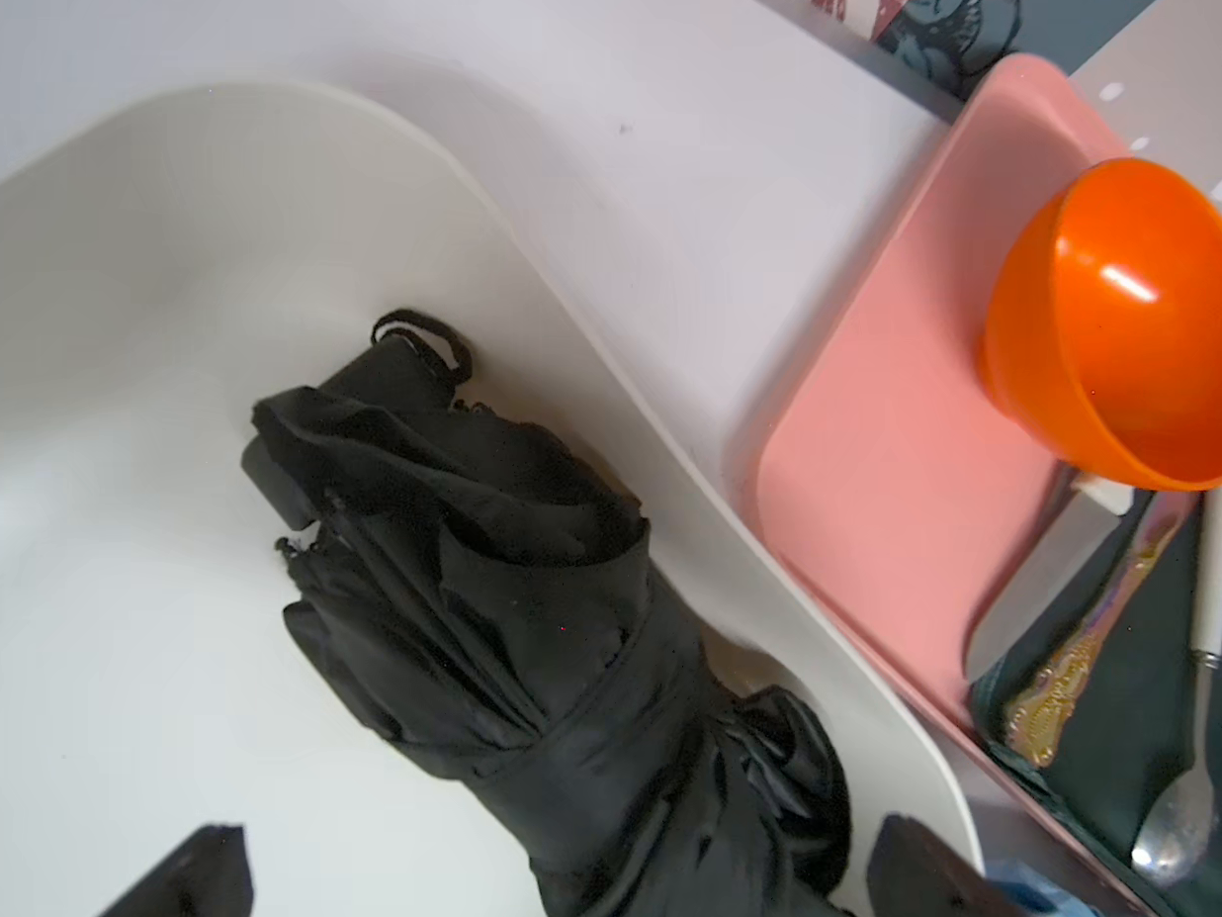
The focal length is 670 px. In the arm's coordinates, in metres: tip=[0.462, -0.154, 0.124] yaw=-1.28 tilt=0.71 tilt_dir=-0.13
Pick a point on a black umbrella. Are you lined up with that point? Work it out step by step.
Black umbrella: pixel (490, 623)
Where the gripper would land if lowered straight down: (478, 761)
Gap right in the picture ≈ 0.000 m
Gap up in the picture ≈ 0.028 m
Picture right, in the arm's axes = (cos(yaw), sin(yaw)) = (cos(-1.28), sin(-1.28)) = (0.287, -0.958)
Picture up, in the arm's axes = (-sin(yaw), cos(yaw)) = (0.958, 0.287)
Move = gap right · picture right + gap up · picture up = 0.000 · (0.287, -0.958) + 0.028 · (0.958, 0.287) = (0.027, 0.008) m
New position = tip + move = (0.462, -0.154) + (0.027, 0.008) = (0.489, -0.146) m
Length of the move = √(0.027² + 0.008²) = 0.028 m
Lined up (within 0.02 m)? 0.028 ≥ 0.02, so no
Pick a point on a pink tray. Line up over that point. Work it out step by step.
Pink tray: pixel (900, 483)
Where the gripper would land if lowered straight down: (478, 761)
Gap right in the picture ≈ 0.174 m
Gap up in the picture ≈ 0.073 m
Picture right, in the arm's axes = (cos(yaw), sin(yaw)) = (cos(-1.28), sin(-1.28)) = (0.287, -0.958)
Picture up, in the arm's axes = (-sin(yaw), cos(yaw)) = (0.958, 0.287)
Move = gap right · picture right + gap up · picture up = 0.174 · (0.287, -0.958) + 0.073 · (0.958, 0.287) = (0.120, -0.146) m
New position = tip + move = (0.462, -0.154) + (0.120, -0.146) = (0.582, -0.300) m
Length of the move = √(0.120² + (-0.146)²) = 0.189 m
Lined up before moving (within 0.02 m)? 0.189 ≥ 0.02, so no
